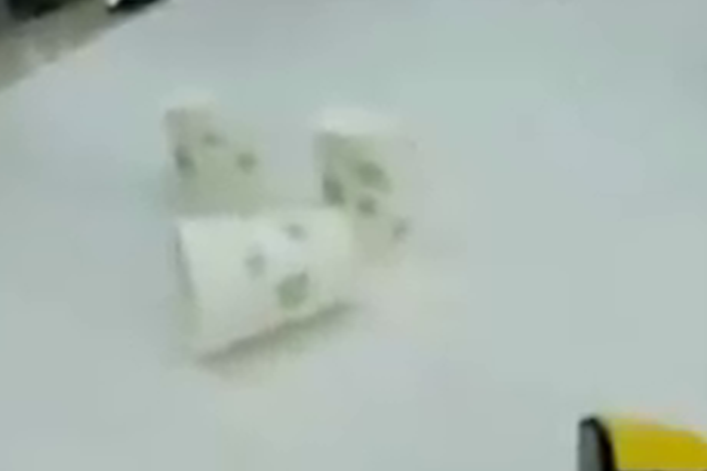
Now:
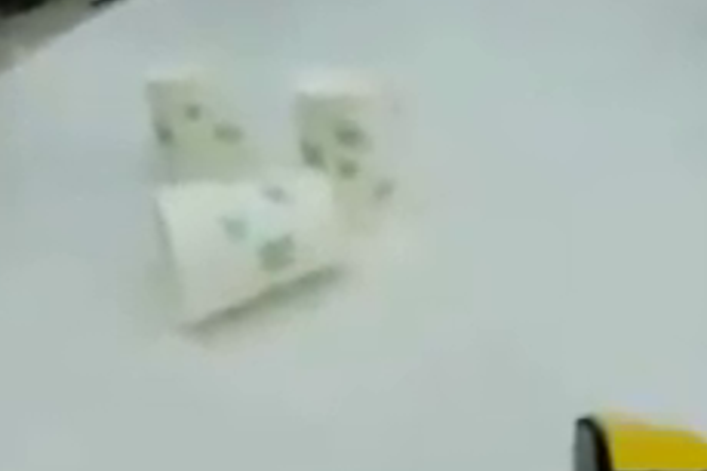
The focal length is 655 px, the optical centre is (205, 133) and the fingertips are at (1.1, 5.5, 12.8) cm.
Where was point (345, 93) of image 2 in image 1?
[367, 133]
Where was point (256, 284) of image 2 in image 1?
[273, 318]
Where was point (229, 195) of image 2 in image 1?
[247, 230]
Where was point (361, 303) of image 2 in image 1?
[377, 339]
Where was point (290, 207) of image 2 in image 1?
[308, 244]
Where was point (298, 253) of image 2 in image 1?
[315, 289]
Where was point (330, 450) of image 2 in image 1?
out of view
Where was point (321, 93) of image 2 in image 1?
[343, 131]
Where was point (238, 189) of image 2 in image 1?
[257, 224]
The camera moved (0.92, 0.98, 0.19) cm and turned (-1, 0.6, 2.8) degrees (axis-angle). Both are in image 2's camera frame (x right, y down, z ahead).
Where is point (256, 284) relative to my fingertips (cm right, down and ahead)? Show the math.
In image 1: (273, 318)
Lens distortion: too large to triangulate
Depth ≈ 30.0 cm
Right of the camera ≈ 2.4 cm
Down from the camera ≈ 7.1 cm
From the fingertips = (right, down, depth) − fingertips = (2.4, 7.1, 30.0) − (1.1, 5.5, 12.8) = (1.3, 1.6, 17.2) cm
Is that point where the fingertips would close? no
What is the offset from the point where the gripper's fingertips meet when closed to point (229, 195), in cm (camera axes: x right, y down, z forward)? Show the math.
In image 1: (247, 230)
Lens distortion: small
Corrected for the turn = (247, 230) rotated by (1, -0.6, -2.8) degrees = (244, 216)
Shift in y = 216 − 195 = 21 px
Pixels from centre = 216 − 133 = 83 px
Depth = (focal length × move down − pixels from centre × move ahead) ÷ shift = (655 × 0.98 − 83 × 0.19) ÷ 21 = (641.9 − 15.77) ÷ 21 = 626.13 ÷ 21 = 29.8 cm
Right of the camera = (x − centre x) × depth ÷ focal length = (229 − 205) × 29.8 ÷ 655 = 1.1 cm
Down from the camera = (y − centre y) × depth ÷ focal length = (195 − 133) × 29.8 ÷ 655 = 2.8 cm
From the fingertips = (right, down, depth) − fingertips = (1.1, 2.8, 29.8) − (1.1, 5.5, 12.8) = (0.0, -2.7, 17.0) cm
Is that point where the fingertips would close? no
